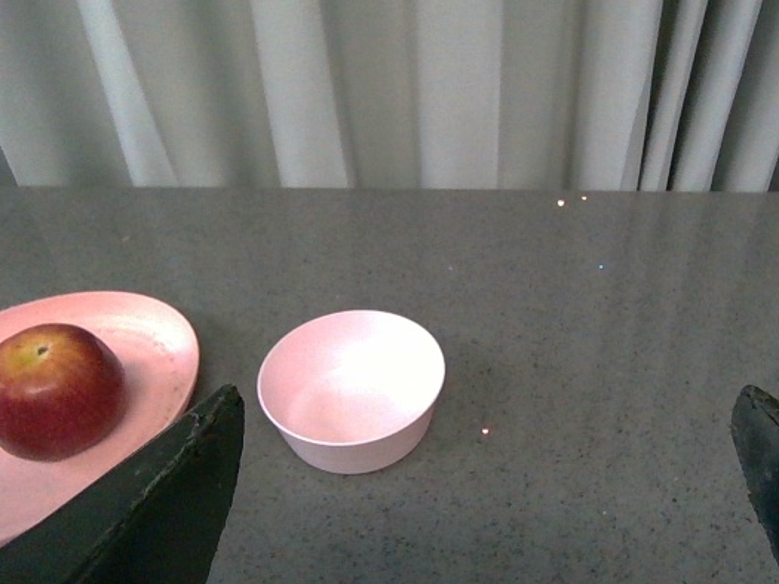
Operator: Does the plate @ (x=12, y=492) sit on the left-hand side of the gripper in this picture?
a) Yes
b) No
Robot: a
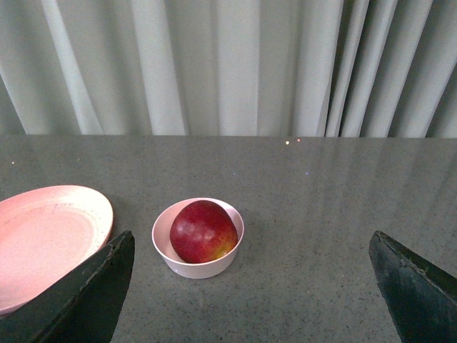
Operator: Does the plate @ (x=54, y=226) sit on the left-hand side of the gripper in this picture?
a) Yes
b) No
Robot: a
